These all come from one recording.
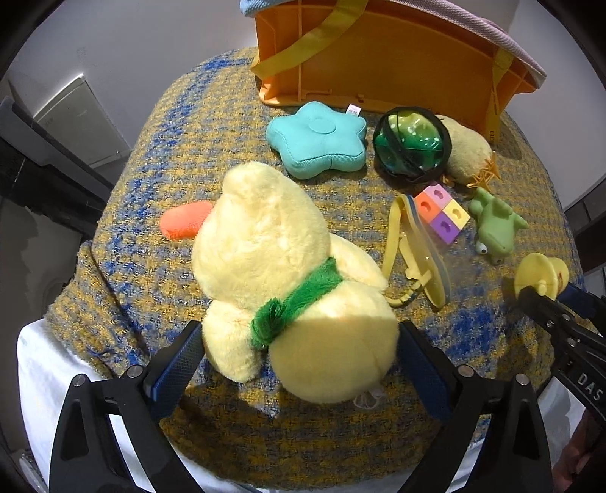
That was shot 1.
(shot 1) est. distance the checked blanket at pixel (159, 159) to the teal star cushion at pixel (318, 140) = 144 millimeters
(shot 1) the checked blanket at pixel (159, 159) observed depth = 173 millimeters
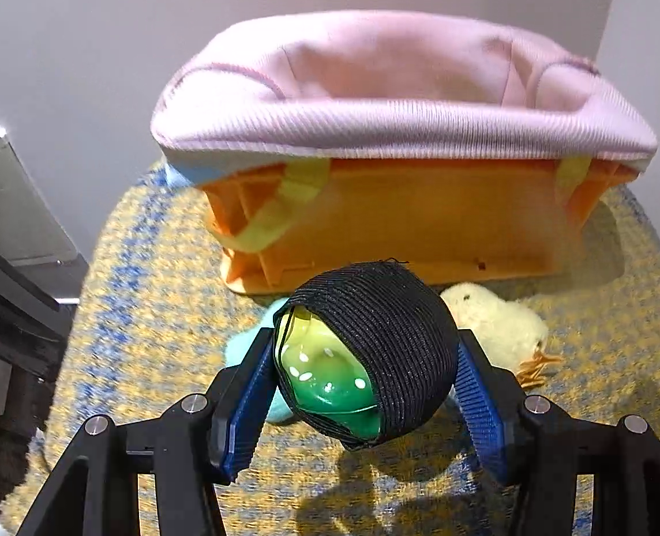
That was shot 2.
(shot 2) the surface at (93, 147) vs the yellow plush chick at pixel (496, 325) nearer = the yellow plush chick at pixel (496, 325)
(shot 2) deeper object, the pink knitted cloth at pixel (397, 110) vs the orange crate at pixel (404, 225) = the orange crate
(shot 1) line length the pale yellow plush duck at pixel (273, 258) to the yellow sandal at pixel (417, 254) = 97 millimeters
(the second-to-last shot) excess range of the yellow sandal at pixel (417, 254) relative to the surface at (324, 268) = 39 millimeters
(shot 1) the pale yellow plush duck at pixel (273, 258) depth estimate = 90 millimeters
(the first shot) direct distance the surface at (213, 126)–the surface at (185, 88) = 125 millimeters
